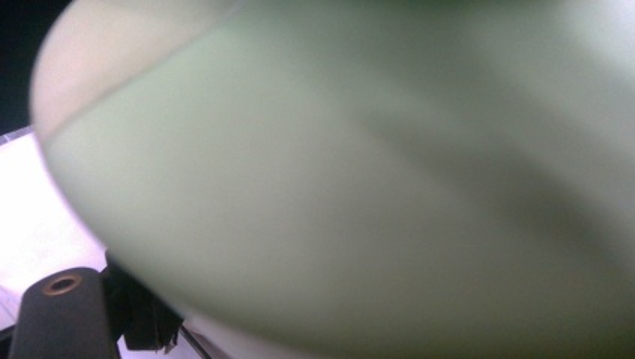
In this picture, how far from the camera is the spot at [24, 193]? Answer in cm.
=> 30.2 cm.
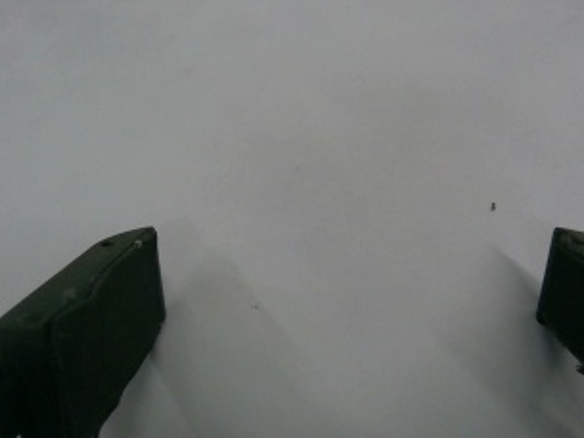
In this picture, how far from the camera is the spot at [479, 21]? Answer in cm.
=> 14.2 cm.
